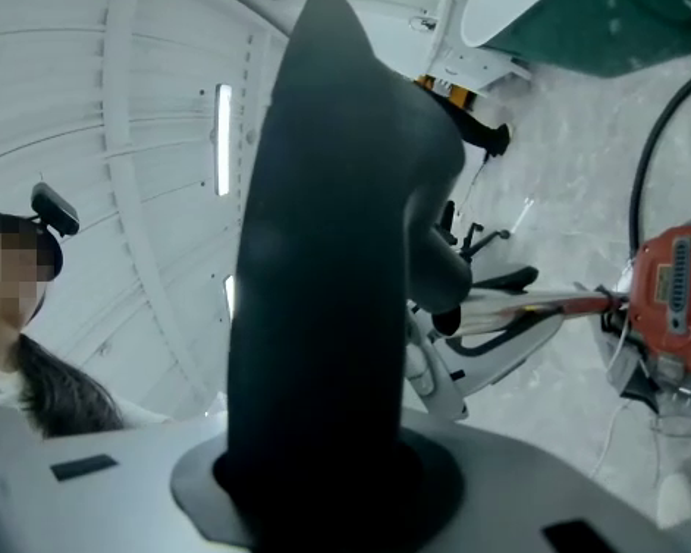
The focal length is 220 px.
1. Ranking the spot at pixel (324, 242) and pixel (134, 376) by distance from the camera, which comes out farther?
pixel (134, 376)
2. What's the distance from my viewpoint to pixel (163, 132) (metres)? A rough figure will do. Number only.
1.4
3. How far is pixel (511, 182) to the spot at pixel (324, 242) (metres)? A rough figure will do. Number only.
1.8
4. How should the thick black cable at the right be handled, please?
Move it gently, without kinking or yanking it.
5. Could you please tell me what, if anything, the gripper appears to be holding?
Nothing that can be clearly seen.
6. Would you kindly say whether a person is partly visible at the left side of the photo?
Yes, a person is partly visible.
